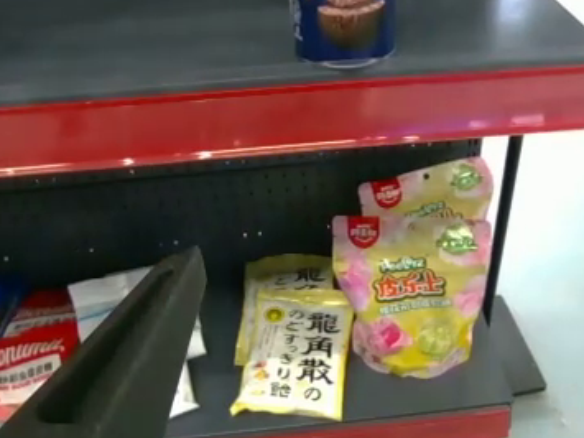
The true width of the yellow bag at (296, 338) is 12.1 cm.
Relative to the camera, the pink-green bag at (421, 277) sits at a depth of 60.0 cm.
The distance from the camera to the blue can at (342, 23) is 31.6 cm.
